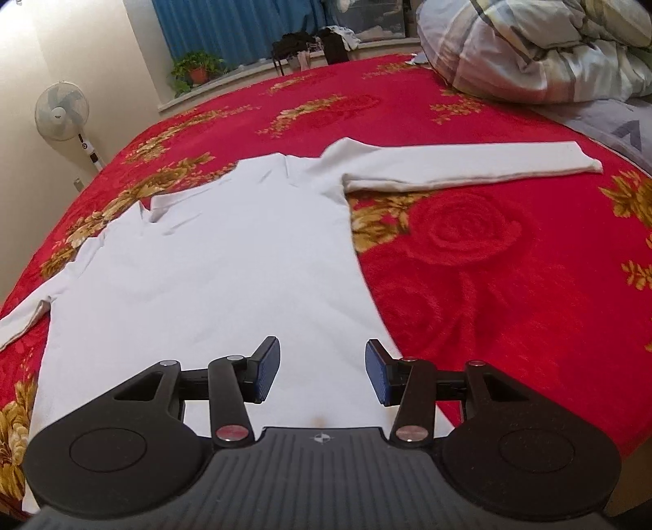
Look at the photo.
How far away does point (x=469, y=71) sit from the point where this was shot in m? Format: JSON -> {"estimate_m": 0.575}
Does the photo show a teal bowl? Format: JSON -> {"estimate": false}
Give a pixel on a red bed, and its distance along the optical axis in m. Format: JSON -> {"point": [509, 285], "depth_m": 0.244}
